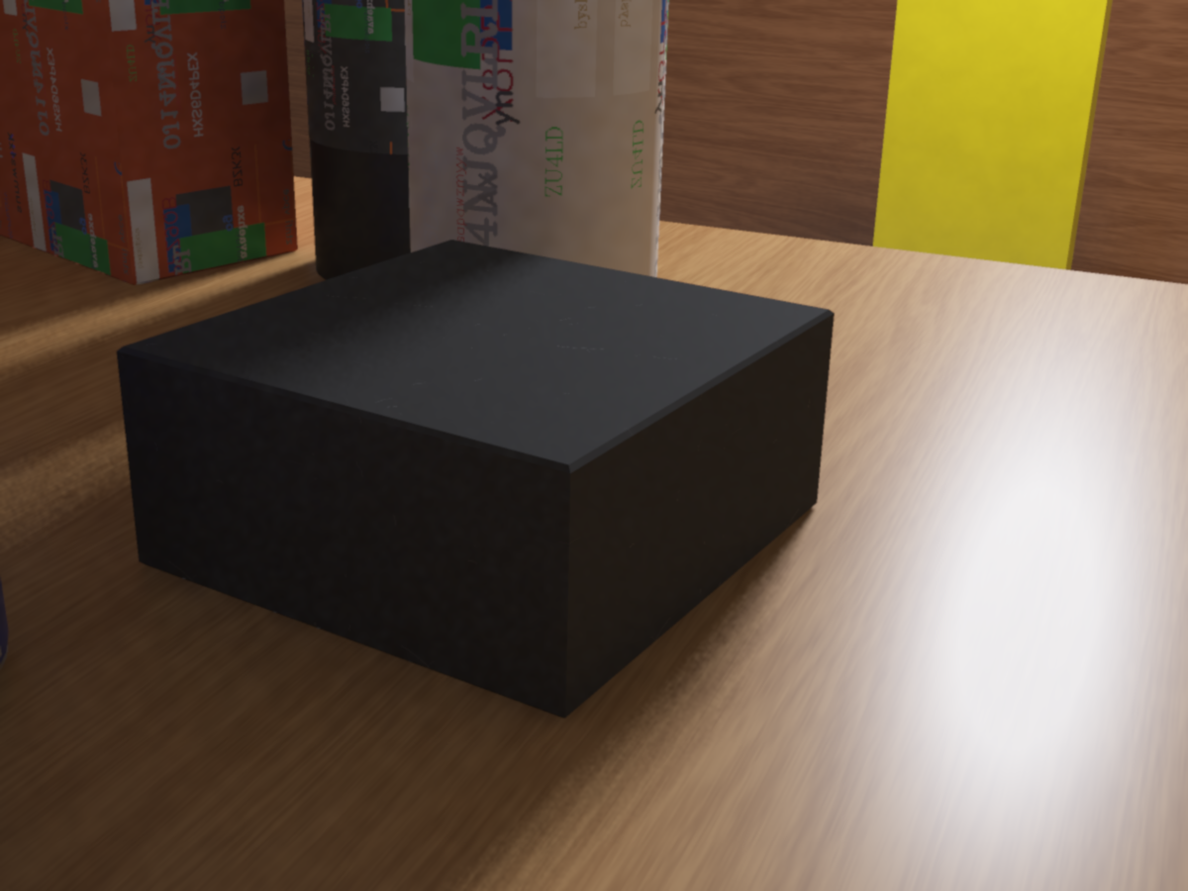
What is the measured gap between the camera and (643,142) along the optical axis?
33.9cm

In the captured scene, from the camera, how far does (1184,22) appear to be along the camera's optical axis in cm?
259.7

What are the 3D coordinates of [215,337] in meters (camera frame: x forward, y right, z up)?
(0.242, -0.064, 0.018)

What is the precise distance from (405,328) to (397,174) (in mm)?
161

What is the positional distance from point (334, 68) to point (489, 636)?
23.1 cm

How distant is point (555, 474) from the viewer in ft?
0.641

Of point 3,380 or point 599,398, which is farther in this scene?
point 3,380

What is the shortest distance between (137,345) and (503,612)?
80 mm

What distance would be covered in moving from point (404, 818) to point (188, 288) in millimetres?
259

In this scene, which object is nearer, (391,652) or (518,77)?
(391,652)

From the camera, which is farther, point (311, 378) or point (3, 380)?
point (3, 380)

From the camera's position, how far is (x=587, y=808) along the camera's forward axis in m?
0.190

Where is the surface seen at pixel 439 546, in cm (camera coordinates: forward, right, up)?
(21.1, -2.3, -1.5)

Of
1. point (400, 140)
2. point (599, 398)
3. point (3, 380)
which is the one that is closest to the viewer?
point (599, 398)

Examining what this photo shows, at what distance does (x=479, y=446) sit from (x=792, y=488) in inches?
3.37

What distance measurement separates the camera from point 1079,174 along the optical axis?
6.536ft

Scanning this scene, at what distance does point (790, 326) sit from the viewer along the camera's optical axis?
0.839 feet

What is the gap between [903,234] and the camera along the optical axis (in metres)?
2.117

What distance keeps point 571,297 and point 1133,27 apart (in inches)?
105.74

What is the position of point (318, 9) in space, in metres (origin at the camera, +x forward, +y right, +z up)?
(0.391, -0.075, 0.119)

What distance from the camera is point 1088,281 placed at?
0.442 metres

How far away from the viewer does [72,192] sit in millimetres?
421

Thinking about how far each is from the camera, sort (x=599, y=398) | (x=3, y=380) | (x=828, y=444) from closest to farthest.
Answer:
1. (x=599, y=398)
2. (x=828, y=444)
3. (x=3, y=380)
